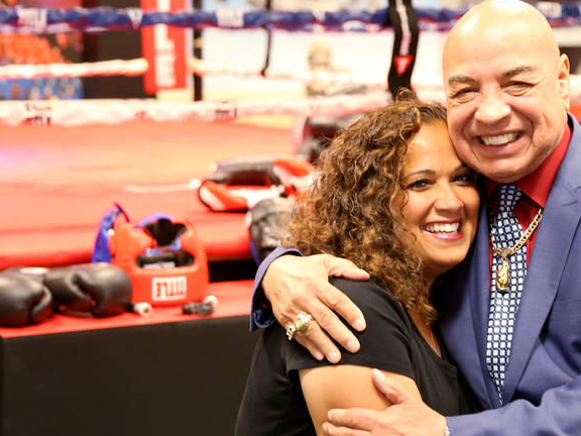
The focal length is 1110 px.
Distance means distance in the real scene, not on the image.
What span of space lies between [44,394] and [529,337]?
3.81 feet

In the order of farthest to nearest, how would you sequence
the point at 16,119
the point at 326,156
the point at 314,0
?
the point at 314,0 → the point at 16,119 → the point at 326,156

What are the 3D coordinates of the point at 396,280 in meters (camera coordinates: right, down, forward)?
(0.14, 0.08, 1.46)

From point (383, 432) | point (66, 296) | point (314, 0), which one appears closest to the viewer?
point (383, 432)

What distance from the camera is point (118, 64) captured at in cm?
561

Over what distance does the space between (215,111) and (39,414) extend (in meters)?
1.25

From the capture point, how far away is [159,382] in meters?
2.37

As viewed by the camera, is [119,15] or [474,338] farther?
[119,15]

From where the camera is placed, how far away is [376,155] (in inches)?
59.5

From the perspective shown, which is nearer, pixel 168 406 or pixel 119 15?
pixel 168 406

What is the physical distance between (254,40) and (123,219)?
731 cm

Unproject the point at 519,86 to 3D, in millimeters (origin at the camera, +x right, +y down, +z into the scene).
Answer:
(299, -172, 1484)

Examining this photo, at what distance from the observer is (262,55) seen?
32.2 ft

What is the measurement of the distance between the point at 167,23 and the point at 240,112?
1.11ft

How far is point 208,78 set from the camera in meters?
9.91

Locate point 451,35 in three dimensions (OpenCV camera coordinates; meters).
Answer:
(0.21, -0.24, 1.51)

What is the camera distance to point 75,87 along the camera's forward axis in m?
8.12

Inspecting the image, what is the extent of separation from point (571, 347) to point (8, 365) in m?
1.20

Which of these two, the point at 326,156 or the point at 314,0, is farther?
the point at 314,0

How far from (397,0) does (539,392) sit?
2.24 meters

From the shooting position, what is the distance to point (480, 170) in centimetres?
151

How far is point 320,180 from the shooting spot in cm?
160

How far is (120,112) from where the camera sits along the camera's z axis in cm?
308
